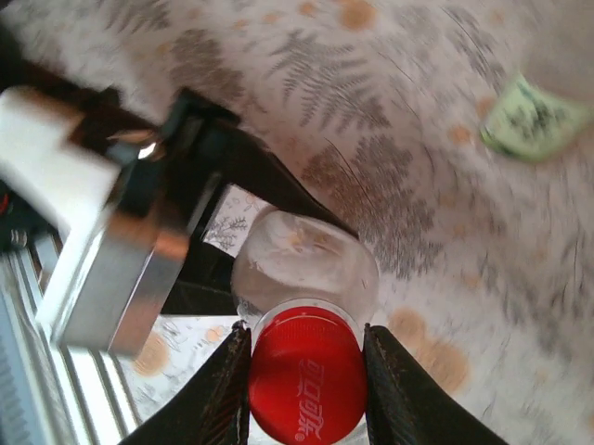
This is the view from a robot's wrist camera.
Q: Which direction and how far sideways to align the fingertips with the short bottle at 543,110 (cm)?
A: 15.7 cm to the right.
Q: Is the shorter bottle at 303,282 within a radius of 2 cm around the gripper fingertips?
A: Nope.
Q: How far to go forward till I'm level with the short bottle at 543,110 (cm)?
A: Approximately 17.1 cm.
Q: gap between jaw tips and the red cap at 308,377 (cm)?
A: Approximately 1.3 cm.
